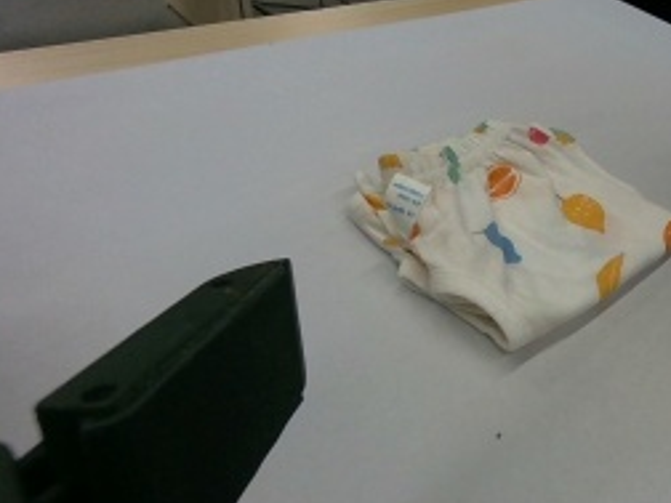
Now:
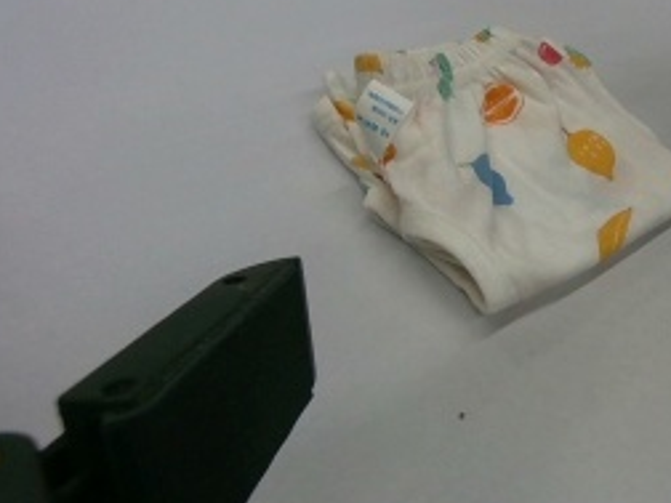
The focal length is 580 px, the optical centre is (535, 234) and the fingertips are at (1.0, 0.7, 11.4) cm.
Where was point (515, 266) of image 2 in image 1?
[529, 309]
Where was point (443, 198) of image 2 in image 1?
[463, 260]
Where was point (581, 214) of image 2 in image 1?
[581, 262]
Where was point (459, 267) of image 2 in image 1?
[482, 316]
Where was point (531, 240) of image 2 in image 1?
[540, 288]
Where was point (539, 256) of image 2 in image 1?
[548, 300]
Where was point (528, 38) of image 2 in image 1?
[518, 125]
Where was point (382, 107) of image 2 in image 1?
[406, 194]
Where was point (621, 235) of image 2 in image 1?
[617, 276]
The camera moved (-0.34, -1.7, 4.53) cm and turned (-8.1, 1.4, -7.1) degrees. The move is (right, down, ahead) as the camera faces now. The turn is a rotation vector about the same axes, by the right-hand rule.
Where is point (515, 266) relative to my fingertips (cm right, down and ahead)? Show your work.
In image 1: (529, 309)
Lens distortion: small
With the camera's turn undone = (529, 309) rotated by (8.1, -1.4, 7.1) degrees = (511, 225)
Parallax in y = 225 - 266 = -41 px
Pixels from centre = 225 - 234 = -9 px
Depth = (focal length × move down - pixels from centre × move ahead) / parallax = (580 × (-1.7) - (-9) × 4.53) / (-41) = (-986 - (-40.77)) / (-41) = -945.23 / (-41) = 23.1 cm
Right of the camera = (x - centre x) × depth / focal length = (515 - 535) × 23.1 / 580 = -0.8 cm
Down from the camera = (y - centre y) × depth / focal length = (266 - 234) × 23.1 / 580 = 1.3 cm
From the fingertips = (right, down, depth) - fingertips = (-0.8, 1.3, 23.1) - (1.0, 0.7, 11.4) = (-1.8, 0.6, 11.7) cm
Would the fingertips close on that exact spot? no
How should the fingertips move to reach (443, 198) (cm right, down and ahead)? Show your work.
In image 1: (463, 260)
Lens distortion: small
With the camera's turn undone = (463, 260) rotated by (8.1, -1.4, 7.1) degrees = (451, 168)
Parallax in y = 168 - 198 = -30 px
Pixels from centre = 168 - 234 = -66 px
Depth = (focal length × move down - pixels from centre × move ahead) / parallax = (580 × (-1.7) - (-66) × 4.53) / (-30) = (-986 - (-298.98)) / (-30) = -687.02 / (-30) = 22.9 cm
Right of the camera = (x - centre x) × depth / focal length = (443 - 535) × 22.9 / 580 = -3.6 cm
Down from the camera = (y - centre y) × depth / focal length = (198 - 234) × 22.9 / 580 = -1.4 cm
From the fingertips = (right, down, depth) - fingertips = (-3.6, -1.4, 22.9) - (1.0, 0.7, 11.4) = (-4.6, -2.1, 11.5) cm
Would the fingertips close on that exact spot? no
